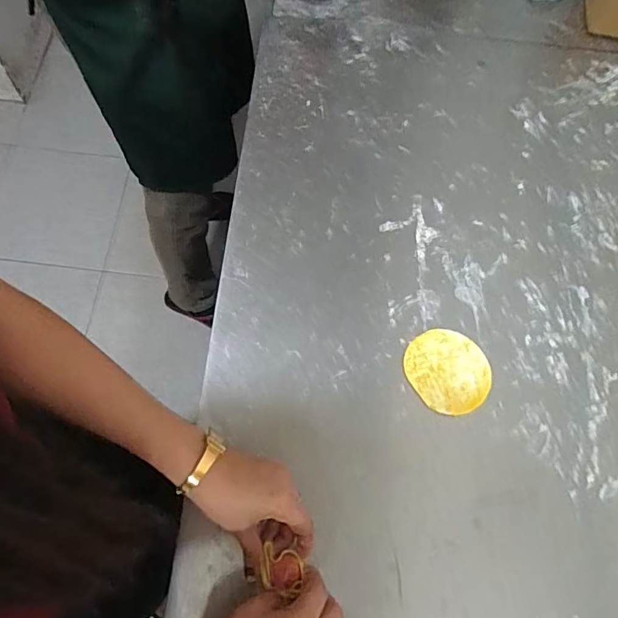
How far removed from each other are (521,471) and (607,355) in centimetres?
17.0

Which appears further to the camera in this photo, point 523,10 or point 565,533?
point 523,10

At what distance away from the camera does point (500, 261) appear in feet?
1.911

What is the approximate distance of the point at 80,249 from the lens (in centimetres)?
136.0

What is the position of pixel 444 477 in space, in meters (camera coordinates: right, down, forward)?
(0.130, 0.164, 0.496)

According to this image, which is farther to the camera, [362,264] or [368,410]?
[362,264]

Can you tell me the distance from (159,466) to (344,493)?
7.47 inches

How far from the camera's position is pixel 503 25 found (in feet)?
2.306

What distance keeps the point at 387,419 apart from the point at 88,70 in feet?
2.200

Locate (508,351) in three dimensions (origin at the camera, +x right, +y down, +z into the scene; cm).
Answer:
(21.4, 4.4, 54.8)

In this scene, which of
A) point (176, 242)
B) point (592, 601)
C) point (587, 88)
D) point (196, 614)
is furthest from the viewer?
point (176, 242)

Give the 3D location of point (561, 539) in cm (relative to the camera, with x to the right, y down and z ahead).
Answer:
(23.6, 21.6, 48.9)

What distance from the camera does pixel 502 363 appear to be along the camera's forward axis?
54.2 cm

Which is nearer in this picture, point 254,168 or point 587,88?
point 254,168

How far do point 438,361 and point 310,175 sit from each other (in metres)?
0.267

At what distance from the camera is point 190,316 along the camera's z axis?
1.270 meters

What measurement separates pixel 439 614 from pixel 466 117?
0.567 metres

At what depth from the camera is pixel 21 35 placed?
1.280 meters

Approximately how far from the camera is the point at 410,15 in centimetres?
67.7

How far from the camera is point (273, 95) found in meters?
0.630

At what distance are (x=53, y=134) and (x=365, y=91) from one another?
1.354 m

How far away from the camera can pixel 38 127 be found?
1.548 metres

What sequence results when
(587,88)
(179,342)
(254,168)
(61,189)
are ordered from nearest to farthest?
1. (254,168)
2. (587,88)
3. (179,342)
4. (61,189)
